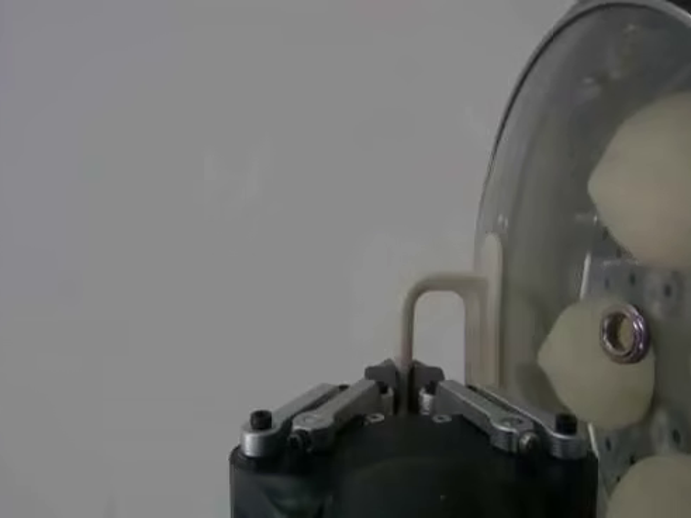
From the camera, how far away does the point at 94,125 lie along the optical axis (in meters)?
0.614

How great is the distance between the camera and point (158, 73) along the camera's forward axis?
0.616 meters

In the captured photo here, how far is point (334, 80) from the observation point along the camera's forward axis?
24.22 inches

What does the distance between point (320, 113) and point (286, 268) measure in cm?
20.7

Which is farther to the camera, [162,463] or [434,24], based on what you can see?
[434,24]

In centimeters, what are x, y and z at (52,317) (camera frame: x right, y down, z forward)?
(-36.4, 7.3, 59.7)

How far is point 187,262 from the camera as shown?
1.959 ft

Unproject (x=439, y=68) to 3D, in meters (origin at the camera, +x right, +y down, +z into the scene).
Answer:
(0.128, -0.257, 0.616)

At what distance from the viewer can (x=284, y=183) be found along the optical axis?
1.980 feet

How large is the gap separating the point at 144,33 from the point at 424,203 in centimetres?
42.9

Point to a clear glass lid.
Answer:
(542,211)

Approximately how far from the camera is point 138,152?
0.610 metres

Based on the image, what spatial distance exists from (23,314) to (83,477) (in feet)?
0.703

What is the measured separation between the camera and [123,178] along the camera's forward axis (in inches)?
23.92

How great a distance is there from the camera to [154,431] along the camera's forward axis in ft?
1.904

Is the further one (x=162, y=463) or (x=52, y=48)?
(x=52, y=48)

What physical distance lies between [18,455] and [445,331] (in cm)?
54.5
